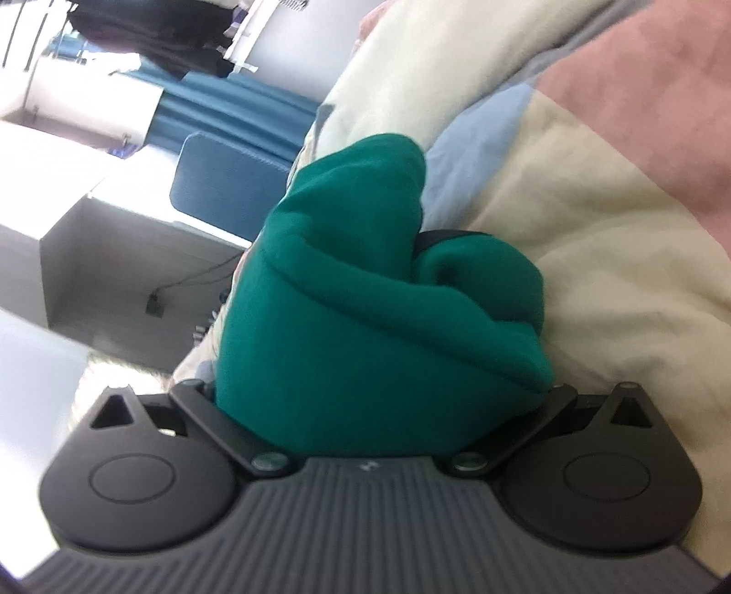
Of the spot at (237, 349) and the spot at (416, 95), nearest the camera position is the spot at (237, 349).
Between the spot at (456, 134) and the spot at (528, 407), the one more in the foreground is the spot at (528, 407).
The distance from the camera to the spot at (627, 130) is nine centimetres.
